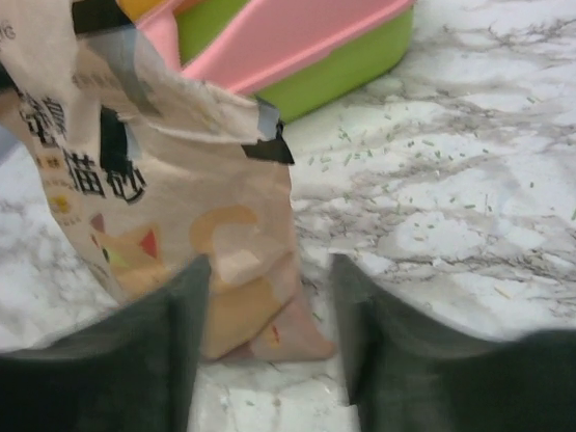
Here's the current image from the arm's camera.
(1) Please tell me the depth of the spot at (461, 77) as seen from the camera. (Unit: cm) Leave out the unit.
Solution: 42.5
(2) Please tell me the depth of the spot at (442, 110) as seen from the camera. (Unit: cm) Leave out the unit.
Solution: 40.6
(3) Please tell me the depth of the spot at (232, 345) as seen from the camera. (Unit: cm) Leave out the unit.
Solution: 28.9
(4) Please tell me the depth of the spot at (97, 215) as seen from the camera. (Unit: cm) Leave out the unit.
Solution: 24.1
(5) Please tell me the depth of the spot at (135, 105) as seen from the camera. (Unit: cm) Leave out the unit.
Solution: 20.0
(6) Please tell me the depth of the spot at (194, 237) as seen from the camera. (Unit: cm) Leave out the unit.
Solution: 23.0
